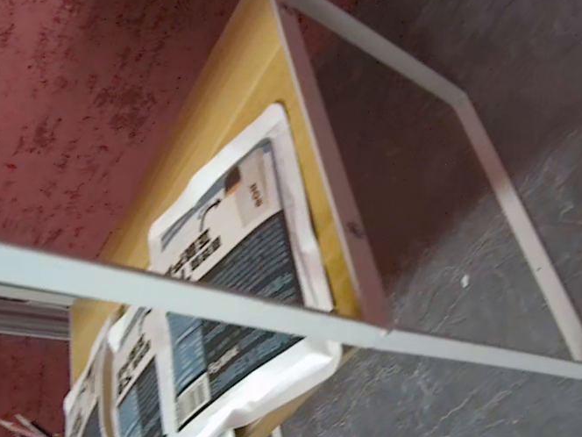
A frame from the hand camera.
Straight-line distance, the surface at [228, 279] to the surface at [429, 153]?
8.6 inches

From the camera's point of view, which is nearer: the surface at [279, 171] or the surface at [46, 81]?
I'd say the surface at [279, 171].

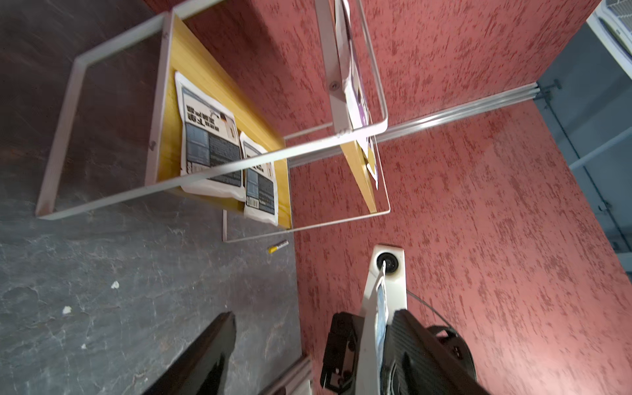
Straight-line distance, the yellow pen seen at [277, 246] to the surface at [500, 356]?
28.0 inches

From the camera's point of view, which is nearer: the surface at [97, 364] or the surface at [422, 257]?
I'd say the surface at [97, 364].

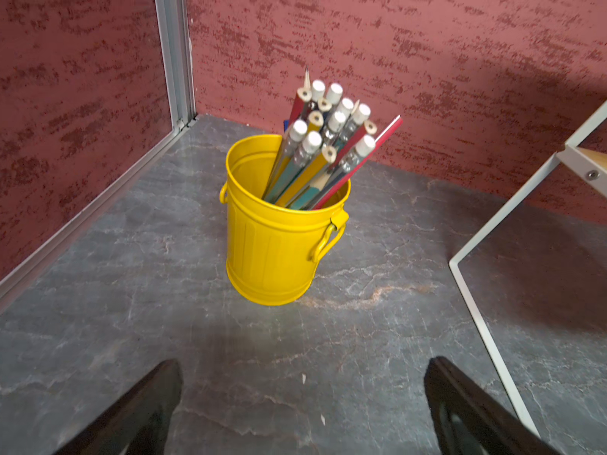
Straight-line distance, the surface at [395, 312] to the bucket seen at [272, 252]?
6.1 inches

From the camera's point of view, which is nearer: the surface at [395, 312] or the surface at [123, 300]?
I'd say the surface at [123, 300].

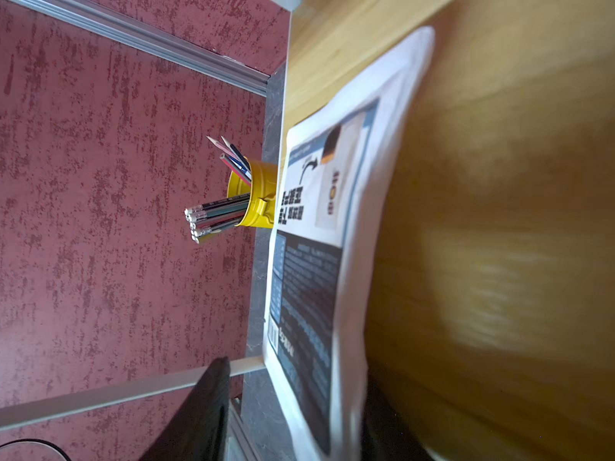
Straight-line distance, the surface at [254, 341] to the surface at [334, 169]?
20.6 inches

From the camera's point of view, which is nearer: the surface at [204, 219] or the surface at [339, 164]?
I'd say the surface at [339, 164].

